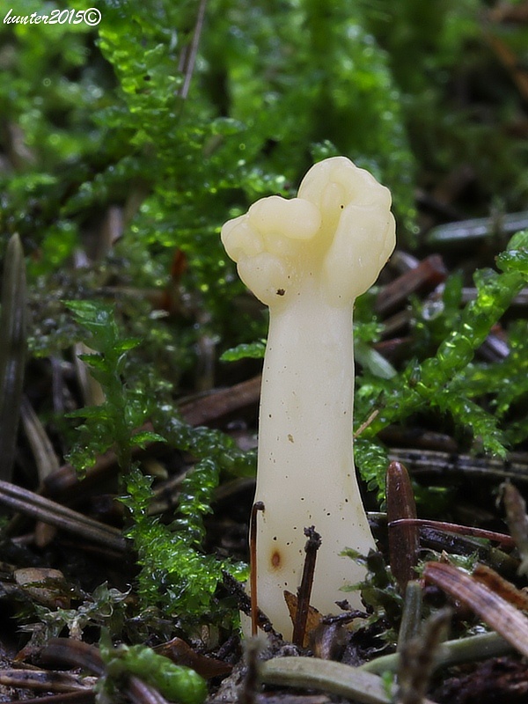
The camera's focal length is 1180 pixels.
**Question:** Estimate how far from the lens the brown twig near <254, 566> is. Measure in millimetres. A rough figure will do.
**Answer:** Roughly 73 millimeters.

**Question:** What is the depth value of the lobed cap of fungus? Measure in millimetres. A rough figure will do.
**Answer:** Roughly 76 millimeters.

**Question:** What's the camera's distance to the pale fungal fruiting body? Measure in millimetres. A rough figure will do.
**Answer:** Roughly 75 millimeters.

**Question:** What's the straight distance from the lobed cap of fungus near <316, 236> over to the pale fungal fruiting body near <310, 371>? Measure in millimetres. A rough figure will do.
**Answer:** Roughly 9 millimeters.

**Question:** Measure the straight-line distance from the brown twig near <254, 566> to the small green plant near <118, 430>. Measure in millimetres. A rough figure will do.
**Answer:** Roughly 16 millimeters.

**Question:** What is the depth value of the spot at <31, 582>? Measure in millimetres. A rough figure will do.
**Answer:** Roughly 78 millimeters.

